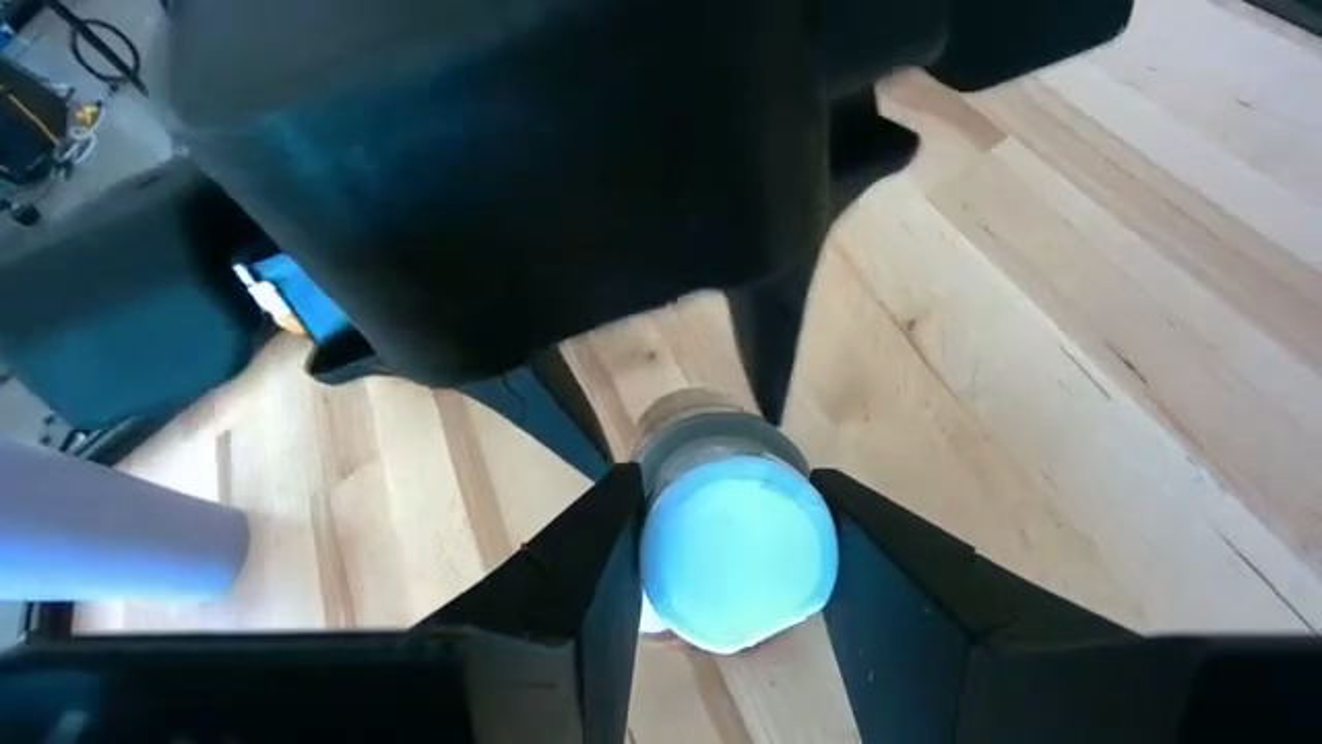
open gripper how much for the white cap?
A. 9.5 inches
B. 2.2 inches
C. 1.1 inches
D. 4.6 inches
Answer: C.
